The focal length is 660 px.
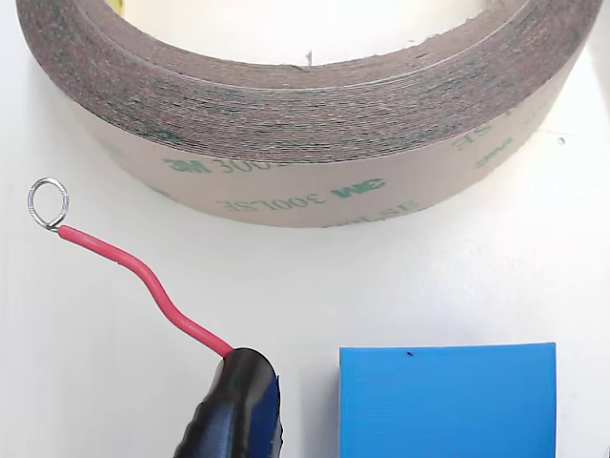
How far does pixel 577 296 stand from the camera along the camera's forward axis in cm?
19.8

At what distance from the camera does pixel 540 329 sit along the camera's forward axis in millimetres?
196

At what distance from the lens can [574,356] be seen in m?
0.19
